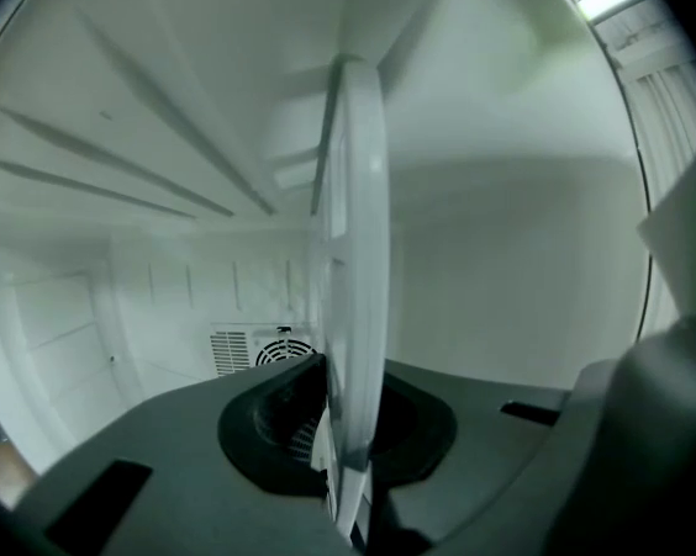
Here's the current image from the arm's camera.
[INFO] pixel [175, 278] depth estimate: 6.3in.
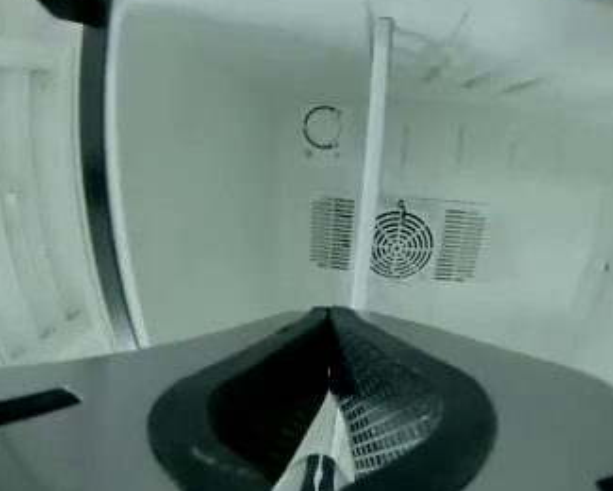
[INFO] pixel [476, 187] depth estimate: 10.1in.
